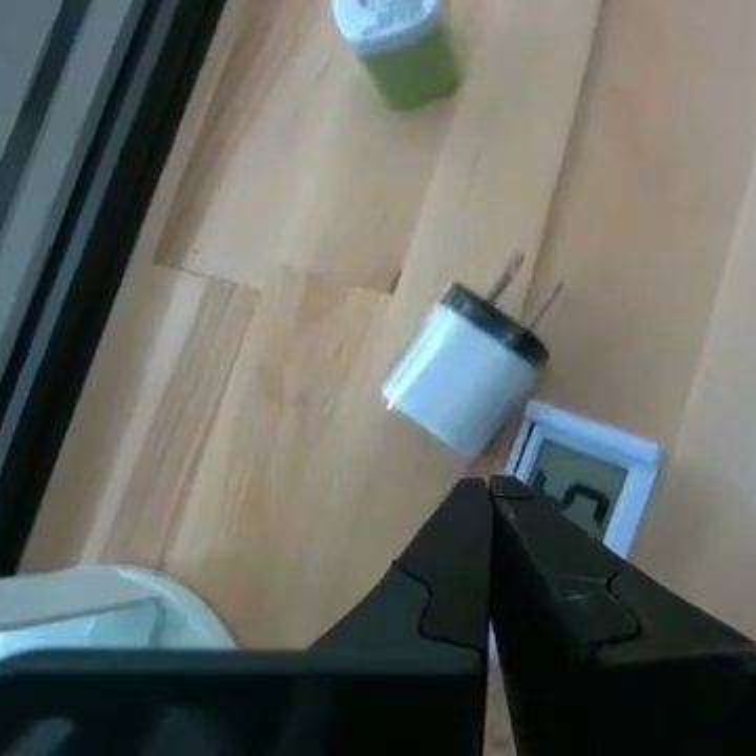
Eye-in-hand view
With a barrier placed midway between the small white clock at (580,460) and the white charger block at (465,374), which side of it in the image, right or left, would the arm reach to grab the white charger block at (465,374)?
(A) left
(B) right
A

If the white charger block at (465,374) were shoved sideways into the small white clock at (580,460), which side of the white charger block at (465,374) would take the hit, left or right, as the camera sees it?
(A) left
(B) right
B

